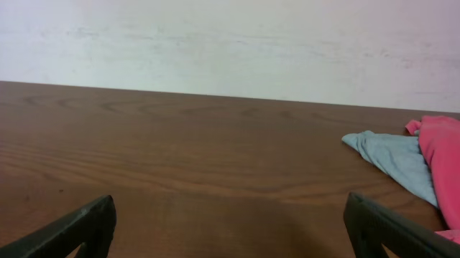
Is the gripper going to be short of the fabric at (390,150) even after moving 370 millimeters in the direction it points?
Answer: no
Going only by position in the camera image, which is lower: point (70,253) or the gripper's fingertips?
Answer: point (70,253)
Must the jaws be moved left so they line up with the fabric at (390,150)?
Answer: no
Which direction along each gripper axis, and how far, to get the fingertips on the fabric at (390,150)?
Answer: 292 millimeters right / 140 millimeters down / 294 millimeters forward
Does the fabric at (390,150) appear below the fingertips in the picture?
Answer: no
